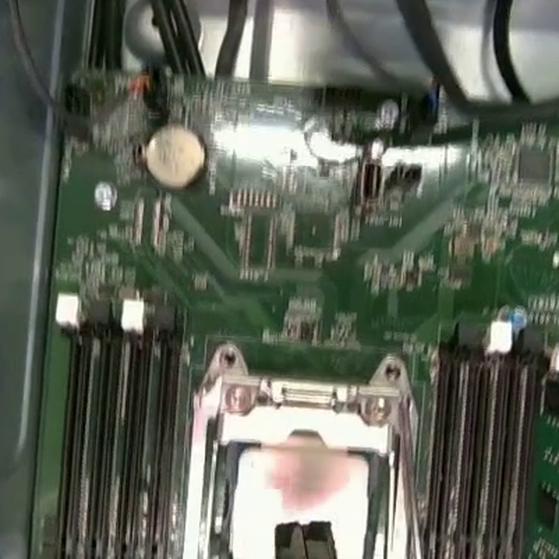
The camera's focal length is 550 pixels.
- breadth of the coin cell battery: 2 centimeters
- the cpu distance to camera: 18 centimeters
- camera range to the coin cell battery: 18 centimeters
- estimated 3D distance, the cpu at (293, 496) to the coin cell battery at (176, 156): 12 centimeters
